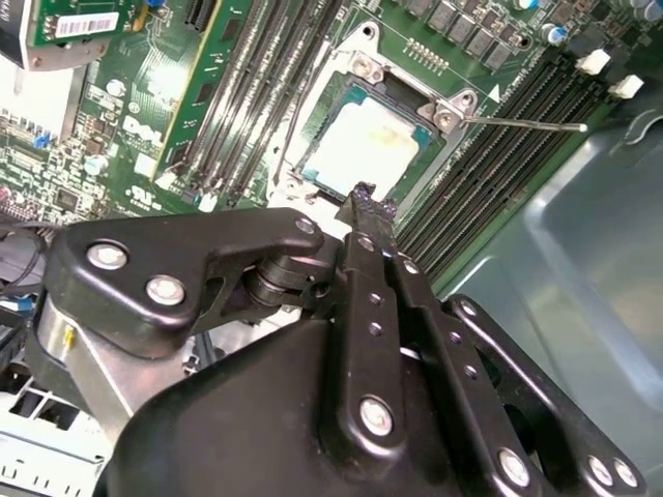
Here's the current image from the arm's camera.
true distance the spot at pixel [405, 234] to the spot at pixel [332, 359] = 16.6 centimeters
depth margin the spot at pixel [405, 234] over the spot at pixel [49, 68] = 9.2 centimeters
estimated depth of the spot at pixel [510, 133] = 19.9 centimeters
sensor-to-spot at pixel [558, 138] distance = 20.0 centimeters
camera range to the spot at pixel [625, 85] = 17.1 centimeters
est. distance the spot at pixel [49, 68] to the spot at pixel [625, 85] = 22.4 centimeters
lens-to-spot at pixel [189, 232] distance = 8.7 centimeters
